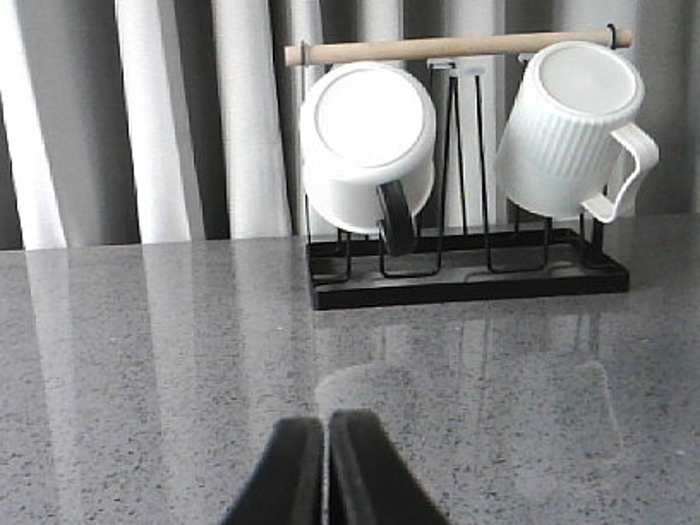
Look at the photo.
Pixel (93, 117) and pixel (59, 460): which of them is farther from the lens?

Pixel (93, 117), it's more distant.

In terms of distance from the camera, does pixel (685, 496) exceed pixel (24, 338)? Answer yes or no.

no

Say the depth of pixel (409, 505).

Estimated at 8.6 centimetres.

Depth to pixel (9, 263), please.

Roughly 72.8 centimetres.

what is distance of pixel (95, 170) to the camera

77.4 centimetres from the camera.

